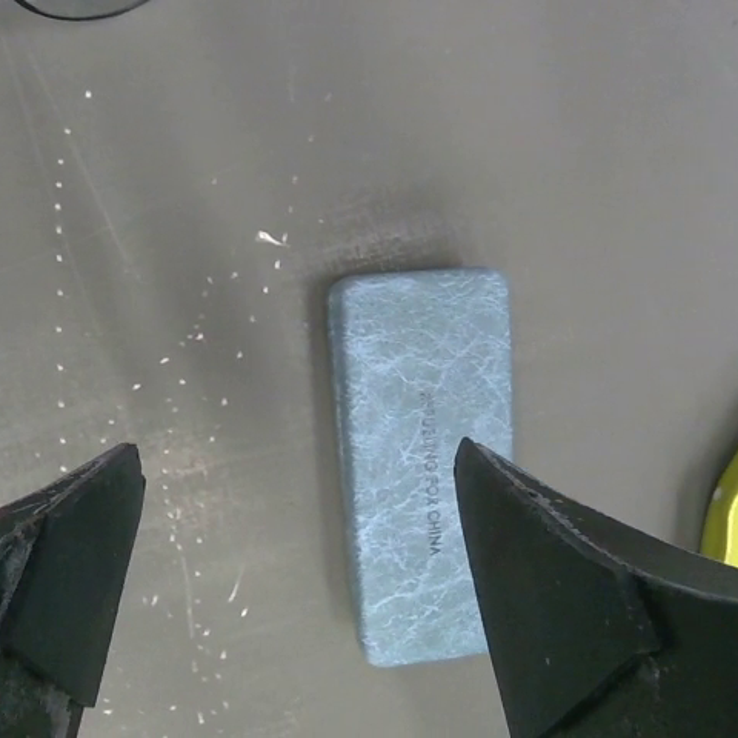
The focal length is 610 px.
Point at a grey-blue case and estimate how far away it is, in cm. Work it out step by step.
Pixel: (418, 339)
Edge pixels: (415, 273), (443, 658)
Size in pixels = sqrt((443 - 415)**2 + (658 - 273)**2) = 386 px
True size ~ 15.8 cm
Depth = focal length * true size / size in pixels = 610 * 15.8 / 386 = 25.0 cm
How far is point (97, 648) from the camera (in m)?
0.118
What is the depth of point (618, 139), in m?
0.262
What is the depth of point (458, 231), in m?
0.259
